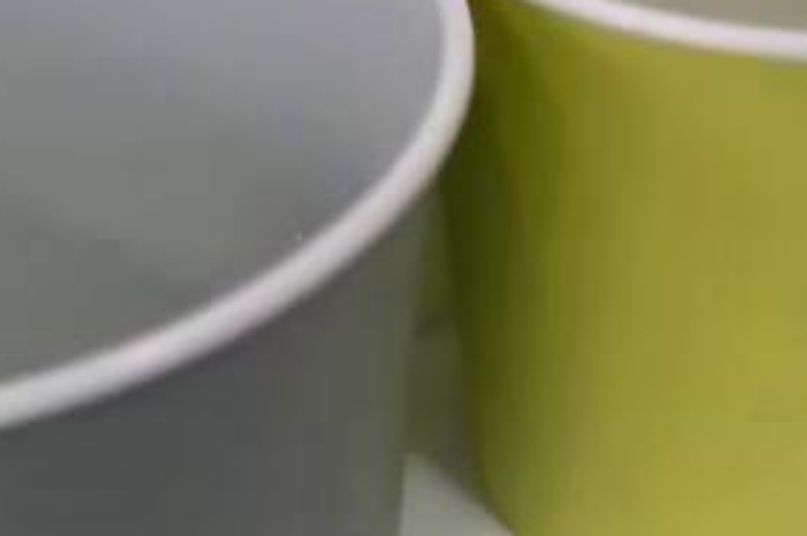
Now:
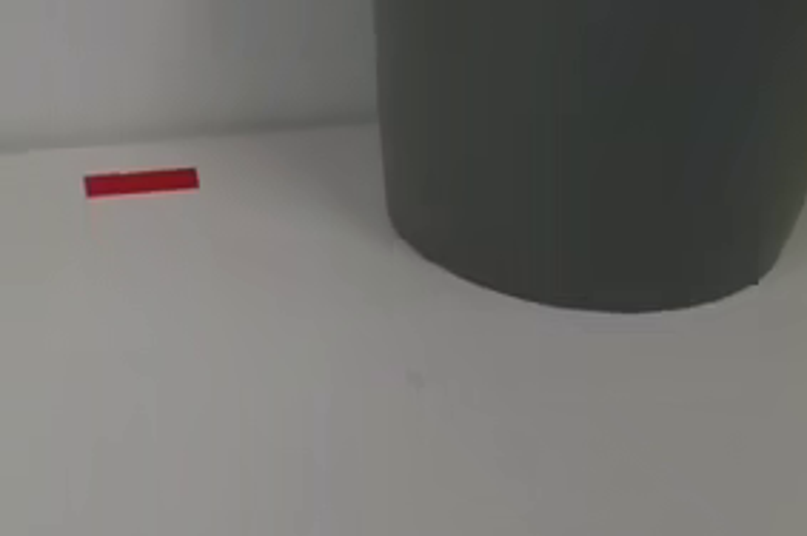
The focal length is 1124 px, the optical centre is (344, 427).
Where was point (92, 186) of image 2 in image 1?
out of view
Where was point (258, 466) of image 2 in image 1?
out of view
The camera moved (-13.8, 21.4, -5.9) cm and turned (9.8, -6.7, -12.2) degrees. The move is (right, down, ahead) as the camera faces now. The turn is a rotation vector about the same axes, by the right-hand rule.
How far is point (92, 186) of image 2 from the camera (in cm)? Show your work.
Same point in image 1: out of view, so can't triangulate
Estimated depth ≈ 45.9 cm
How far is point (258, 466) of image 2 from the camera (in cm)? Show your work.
Same point in image 1: out of view, so can't triangulate
Estimated depth ≈ 32.0 cm
